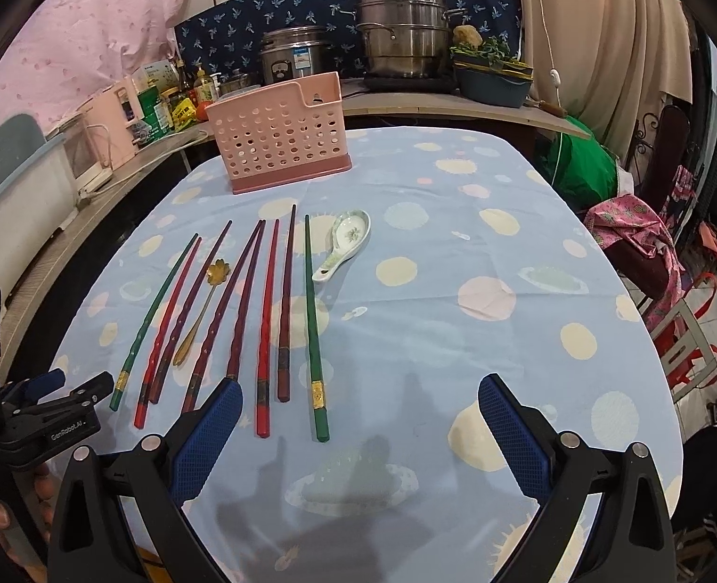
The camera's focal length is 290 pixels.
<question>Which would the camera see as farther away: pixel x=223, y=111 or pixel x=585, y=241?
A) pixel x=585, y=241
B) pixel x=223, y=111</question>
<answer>B)</answer>
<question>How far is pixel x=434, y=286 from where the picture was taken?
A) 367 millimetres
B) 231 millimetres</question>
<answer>B)</answer>
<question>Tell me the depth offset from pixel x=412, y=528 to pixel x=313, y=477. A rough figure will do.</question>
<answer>26 millimetres</answer>
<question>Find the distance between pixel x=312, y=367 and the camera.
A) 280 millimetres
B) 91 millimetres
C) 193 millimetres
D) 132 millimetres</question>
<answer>C)</answer>
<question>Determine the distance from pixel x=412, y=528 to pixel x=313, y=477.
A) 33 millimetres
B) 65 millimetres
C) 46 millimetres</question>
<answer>B)</answer>
